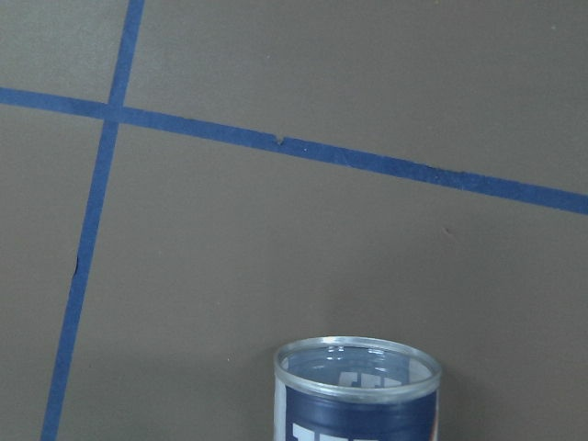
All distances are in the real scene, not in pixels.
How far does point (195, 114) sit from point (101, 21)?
8.4 centimetres

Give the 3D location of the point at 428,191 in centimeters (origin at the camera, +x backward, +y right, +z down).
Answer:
(-23.5, 7.4, -1.7)

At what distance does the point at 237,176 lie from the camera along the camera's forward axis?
9.79 inches

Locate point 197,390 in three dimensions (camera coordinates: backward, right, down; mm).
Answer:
(-250, -56, 99)

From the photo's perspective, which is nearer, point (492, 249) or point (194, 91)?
point (492, 249)

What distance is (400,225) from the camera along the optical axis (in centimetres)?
23.7

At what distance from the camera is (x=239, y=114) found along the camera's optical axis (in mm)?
249

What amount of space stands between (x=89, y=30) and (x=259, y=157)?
0.438 feet

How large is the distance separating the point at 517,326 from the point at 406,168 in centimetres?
10.4

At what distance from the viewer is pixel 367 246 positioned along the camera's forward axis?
0.239 m

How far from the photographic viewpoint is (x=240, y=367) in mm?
247

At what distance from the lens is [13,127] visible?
26.7 centimetres

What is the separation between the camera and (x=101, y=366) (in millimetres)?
258

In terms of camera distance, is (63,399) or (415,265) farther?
(63,399)

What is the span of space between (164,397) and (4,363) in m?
0.108

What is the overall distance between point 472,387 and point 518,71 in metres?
0.173

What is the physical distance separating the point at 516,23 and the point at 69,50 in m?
0.262

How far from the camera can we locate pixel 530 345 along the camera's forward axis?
0.746 ft

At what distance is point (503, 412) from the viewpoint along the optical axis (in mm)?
229

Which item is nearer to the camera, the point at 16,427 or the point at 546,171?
the point at 546,171

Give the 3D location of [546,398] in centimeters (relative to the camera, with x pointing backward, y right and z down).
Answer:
(-22.6, 13.4, 9.4)
